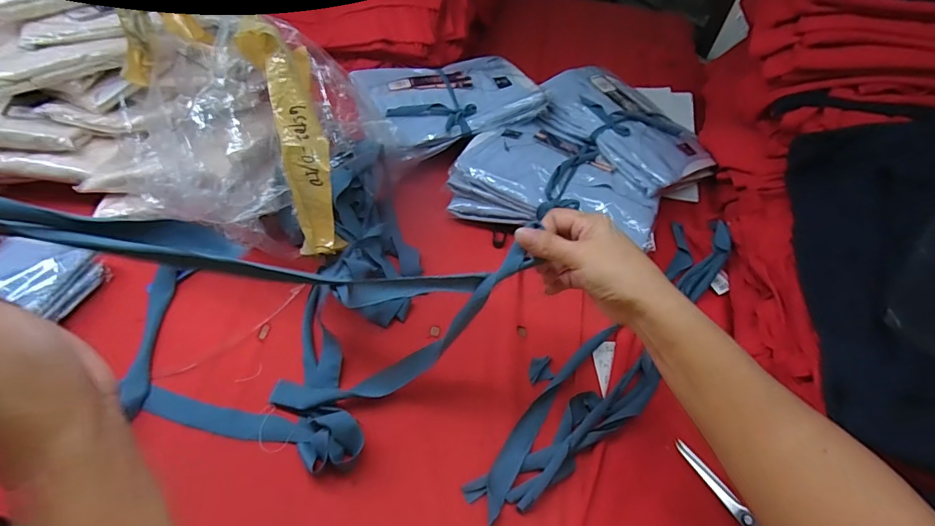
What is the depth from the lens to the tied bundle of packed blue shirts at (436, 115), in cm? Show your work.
Edges: (381, 113), (546, 96)
Physical span parallel to the image plane ~ 24.8 cm
Span in the image = sqrt((546 - 381)**2 + (113 - 96)**2) = 166 px
Focal length ~ 450 px
Depth = focal length * physical span / span in the image = 450 * 24.8 / 166 = 67.2 cm
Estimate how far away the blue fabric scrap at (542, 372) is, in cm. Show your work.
Edges: (534, 358), (534, 384)
Physical span parallel to the image plane ~ 2.9 cm
Span in the image = 384 - 358 = 26 px
Depth = focal length * physical span / span in the image = 450 * 2.9 / 26 = 50.2 cm
